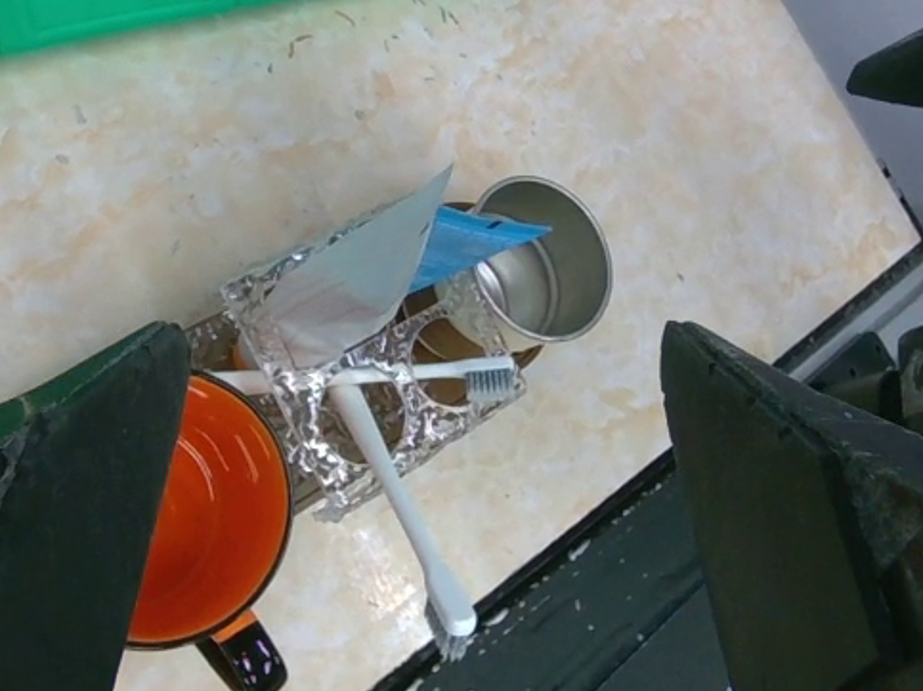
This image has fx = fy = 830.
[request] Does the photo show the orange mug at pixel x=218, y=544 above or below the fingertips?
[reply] Below.
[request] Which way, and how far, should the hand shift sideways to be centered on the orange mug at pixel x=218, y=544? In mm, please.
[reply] 71 mm to the left.
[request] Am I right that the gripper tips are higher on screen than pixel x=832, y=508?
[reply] Yes.
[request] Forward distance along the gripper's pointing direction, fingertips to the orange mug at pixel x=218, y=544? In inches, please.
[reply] Approximately 1 in.
